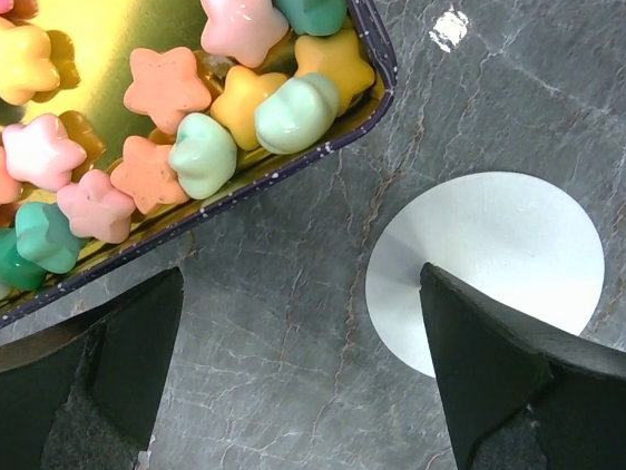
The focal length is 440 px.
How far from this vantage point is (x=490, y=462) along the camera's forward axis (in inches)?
3.73

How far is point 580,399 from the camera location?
63 millimetres

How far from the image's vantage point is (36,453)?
0.070 meters

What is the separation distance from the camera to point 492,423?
93 millimetres

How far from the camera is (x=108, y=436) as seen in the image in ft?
0.311

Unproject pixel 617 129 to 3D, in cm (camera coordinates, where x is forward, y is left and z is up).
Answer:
(13.4, -9.4, 3.3)

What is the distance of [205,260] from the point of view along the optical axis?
0.156 m

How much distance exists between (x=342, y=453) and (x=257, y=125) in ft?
0.467

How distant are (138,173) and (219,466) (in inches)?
5.24

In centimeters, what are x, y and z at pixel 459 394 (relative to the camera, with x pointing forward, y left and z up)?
(11.3, -3.8, -4.1)

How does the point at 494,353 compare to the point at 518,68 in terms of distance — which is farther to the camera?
the point at 518,68

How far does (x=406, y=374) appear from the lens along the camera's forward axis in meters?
0.168

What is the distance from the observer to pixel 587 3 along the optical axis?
123 mm

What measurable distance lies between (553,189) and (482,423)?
81mm

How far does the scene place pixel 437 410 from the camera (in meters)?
0.172

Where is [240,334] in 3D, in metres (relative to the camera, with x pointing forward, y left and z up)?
(0.165, 0.028, -0.038)

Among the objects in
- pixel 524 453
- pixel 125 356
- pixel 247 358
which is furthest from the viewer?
pixel 247 358

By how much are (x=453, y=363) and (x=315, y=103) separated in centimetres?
7.6

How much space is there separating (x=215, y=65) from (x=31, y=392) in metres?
0.097

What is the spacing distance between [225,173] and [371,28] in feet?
0.200

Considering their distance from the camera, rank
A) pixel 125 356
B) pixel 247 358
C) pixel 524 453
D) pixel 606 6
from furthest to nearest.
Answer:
pixel 247 358, pixel 606 6, pixel 125 356, pixel 524 453
